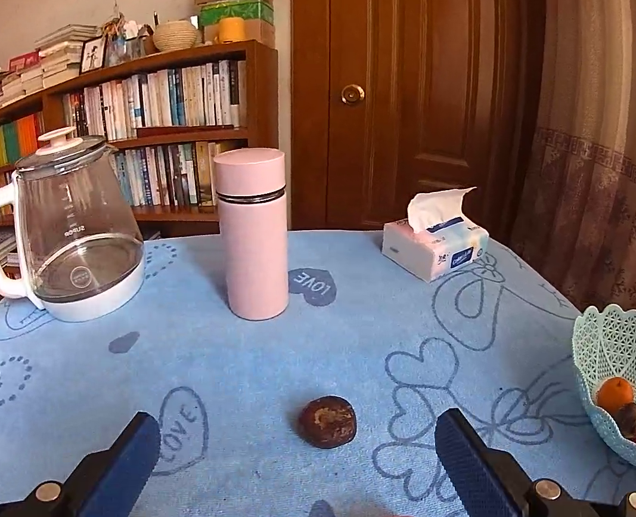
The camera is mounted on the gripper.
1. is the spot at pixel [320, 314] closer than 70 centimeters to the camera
yes
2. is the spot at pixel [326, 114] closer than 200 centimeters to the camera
yes
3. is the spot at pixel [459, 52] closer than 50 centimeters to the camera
no
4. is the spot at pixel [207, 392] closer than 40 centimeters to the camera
yes
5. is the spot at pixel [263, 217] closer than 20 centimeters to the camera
no
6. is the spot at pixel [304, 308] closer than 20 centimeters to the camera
no
